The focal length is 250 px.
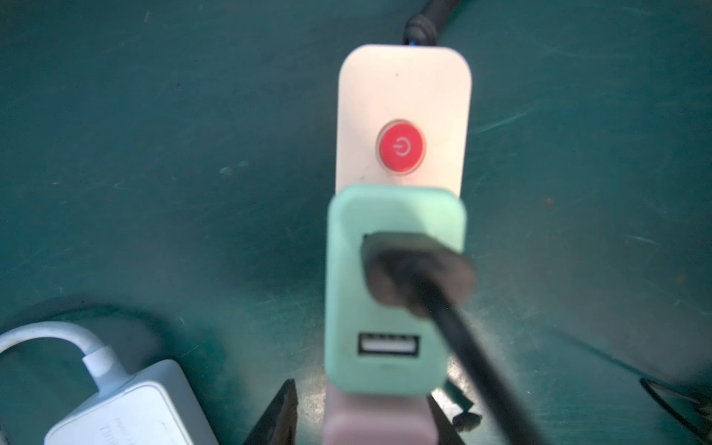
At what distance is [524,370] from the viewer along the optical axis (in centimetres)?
13.1

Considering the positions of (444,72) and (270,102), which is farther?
(270,102)

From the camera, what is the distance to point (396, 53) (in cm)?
8.4

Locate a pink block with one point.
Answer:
(377,423)

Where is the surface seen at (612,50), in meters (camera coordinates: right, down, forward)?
(0.111, -0.076, 0.106)

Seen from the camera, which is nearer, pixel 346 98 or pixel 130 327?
pixel 346 98

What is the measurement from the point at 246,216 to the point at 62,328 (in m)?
0.101

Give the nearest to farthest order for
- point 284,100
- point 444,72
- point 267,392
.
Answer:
point 444,72 < point 284,100 < point 267,392

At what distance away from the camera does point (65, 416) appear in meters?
0.140

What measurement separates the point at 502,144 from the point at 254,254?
126 millimetres

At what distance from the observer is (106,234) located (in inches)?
4.84

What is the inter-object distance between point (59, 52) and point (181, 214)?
0.266 feet

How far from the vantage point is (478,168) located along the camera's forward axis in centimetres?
11.5

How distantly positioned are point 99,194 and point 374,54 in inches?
5.47

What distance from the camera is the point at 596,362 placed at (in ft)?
0.424

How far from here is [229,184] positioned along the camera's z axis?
0.118 m

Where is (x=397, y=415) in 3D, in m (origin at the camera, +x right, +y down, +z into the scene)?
(0.010, 0.035, 0.055)

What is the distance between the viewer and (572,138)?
0.112m
